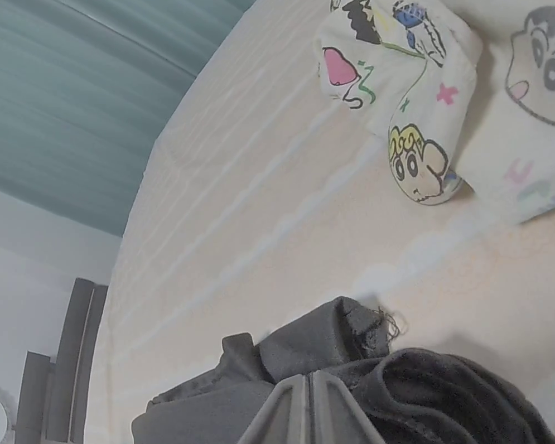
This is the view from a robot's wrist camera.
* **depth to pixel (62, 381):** 1536 millimetres
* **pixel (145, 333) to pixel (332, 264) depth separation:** 238 millimetres
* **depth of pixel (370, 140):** 176 millimetres
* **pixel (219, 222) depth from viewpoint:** 318 millimetres
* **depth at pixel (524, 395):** 68 millimetres
